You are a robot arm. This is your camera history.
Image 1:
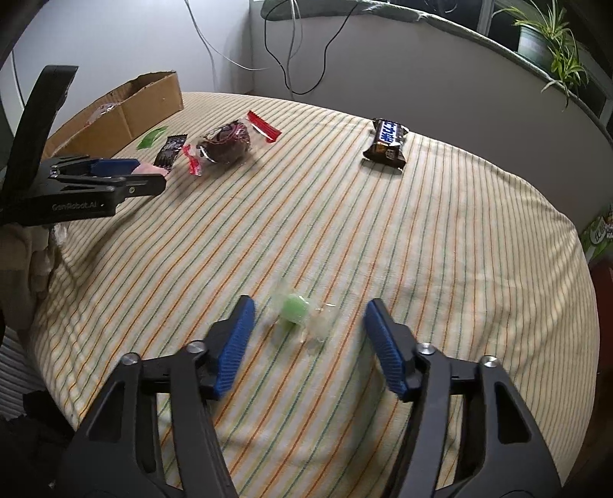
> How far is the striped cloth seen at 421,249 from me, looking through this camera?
5.8 in
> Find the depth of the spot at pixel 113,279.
4.8 in
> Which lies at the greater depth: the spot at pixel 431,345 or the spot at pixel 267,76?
the spot at pixel 267,76
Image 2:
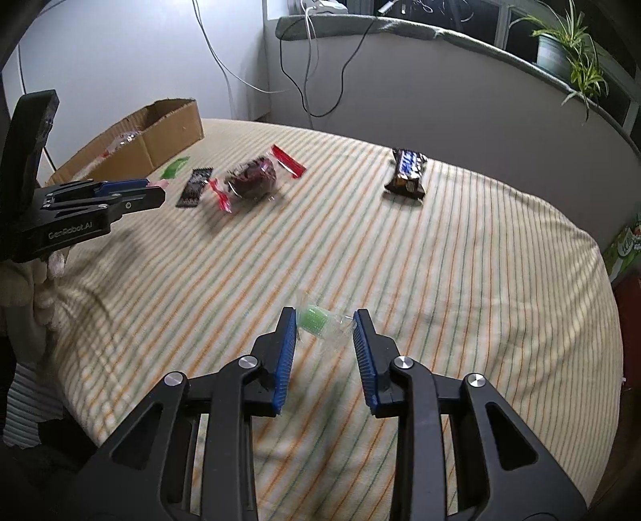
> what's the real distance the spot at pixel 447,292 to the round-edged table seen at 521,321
2.8 in
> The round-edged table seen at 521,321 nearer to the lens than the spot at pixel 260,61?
yes
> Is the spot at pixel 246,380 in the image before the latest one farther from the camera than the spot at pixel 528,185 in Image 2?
no
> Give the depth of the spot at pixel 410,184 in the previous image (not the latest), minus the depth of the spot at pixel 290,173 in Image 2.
-1.4 in
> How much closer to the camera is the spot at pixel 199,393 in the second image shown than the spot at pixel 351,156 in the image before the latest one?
5.7 in
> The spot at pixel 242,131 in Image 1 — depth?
7.1 in
